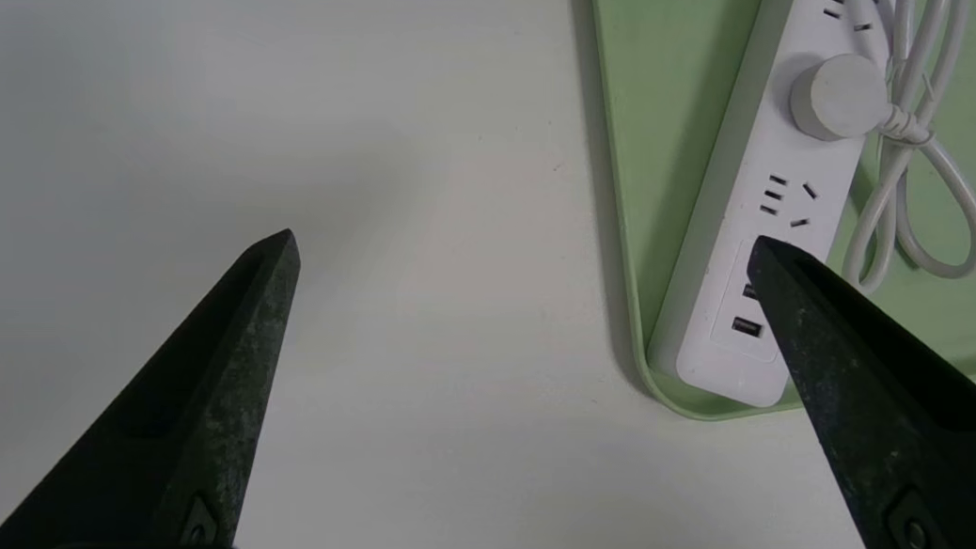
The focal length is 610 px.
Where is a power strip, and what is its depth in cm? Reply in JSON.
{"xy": [779, 174], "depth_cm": 24.2}
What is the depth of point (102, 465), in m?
0.07
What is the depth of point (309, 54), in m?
0.26
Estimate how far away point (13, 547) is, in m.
0.06
